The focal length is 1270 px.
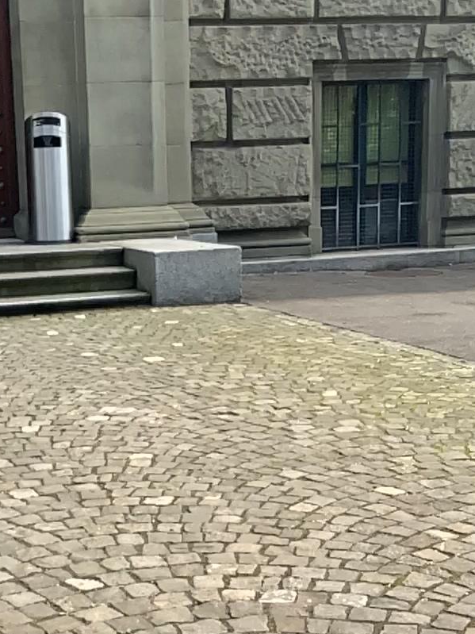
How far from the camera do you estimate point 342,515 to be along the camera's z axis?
164 inches

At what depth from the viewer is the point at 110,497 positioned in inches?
170

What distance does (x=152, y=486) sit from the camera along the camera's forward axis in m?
4.48

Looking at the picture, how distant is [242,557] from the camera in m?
3.72

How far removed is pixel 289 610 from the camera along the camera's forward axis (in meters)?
3.30

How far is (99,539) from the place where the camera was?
3.87 m
